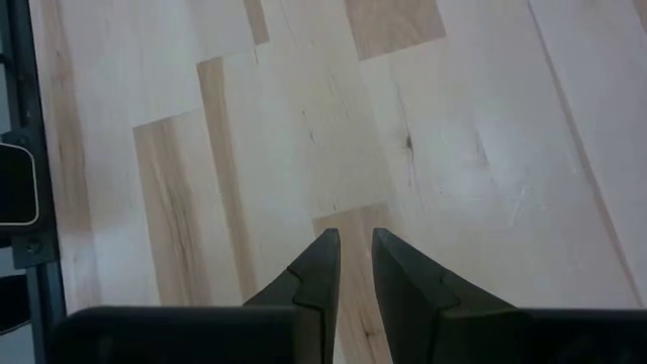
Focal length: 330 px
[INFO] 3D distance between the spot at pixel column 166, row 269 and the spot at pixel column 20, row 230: 7.4 centimeters.
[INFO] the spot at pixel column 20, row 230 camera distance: 16.4 centimeters.
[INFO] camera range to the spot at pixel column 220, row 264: 16.9 centimeters.
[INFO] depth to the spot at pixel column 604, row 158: 15.3 centimeters.
